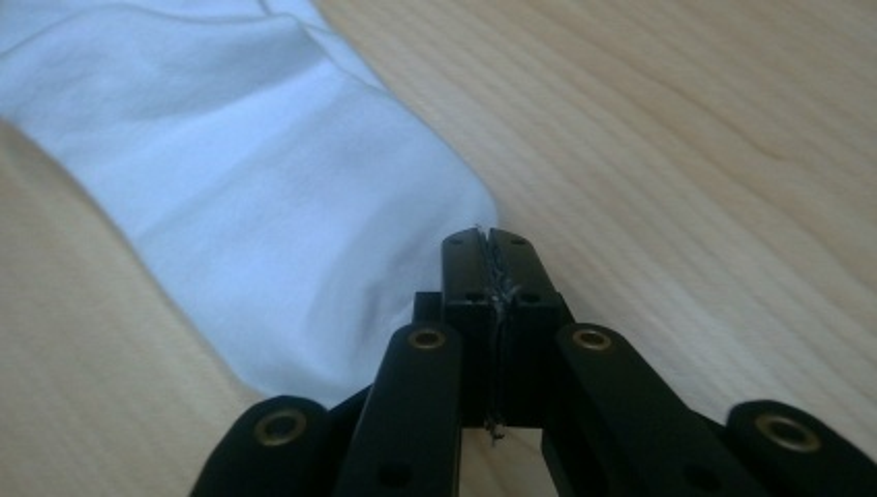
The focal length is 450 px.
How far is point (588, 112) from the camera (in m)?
0.151
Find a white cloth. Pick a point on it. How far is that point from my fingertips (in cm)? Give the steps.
Where the fingertips would meet: at (473, 274), depth ≈ 11.2 cm
White cloth: at (282, 191), depth ≈ 12.0 cm
Ahead = object depth − fingertip depth = 12.0 − 11.2 = 0.8 cm
Right of the fingertips ≈ -5.0 cm
Down from the fingertips ≈ -2.2 cm
Straight-line distance = √(ahead² + right² + down²) = √(0.8² + (-5.0)² + (-2.2)²) = 5.5 cm
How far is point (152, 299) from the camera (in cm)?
13.0
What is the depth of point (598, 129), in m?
0.149
